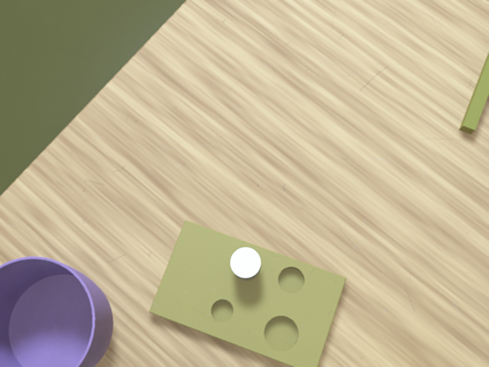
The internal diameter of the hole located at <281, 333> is 22 millimetres.
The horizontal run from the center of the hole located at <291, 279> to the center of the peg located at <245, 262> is 30 millimetres.
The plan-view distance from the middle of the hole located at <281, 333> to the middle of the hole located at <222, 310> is 40 millimetres.
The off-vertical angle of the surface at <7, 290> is 4°.
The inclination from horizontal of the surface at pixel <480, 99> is 0°.
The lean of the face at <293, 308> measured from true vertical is 90°.
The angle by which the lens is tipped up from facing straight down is 14°.
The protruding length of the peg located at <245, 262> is 22 millimetres.
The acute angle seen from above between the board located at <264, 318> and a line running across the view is 20°.
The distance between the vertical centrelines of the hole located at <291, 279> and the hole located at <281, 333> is 34 millimetres.
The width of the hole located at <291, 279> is 17 millimetres.
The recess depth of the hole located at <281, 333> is 6 millimetres.
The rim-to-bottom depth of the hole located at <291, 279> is 6 millimetres.
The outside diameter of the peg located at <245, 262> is 18 millimetres.
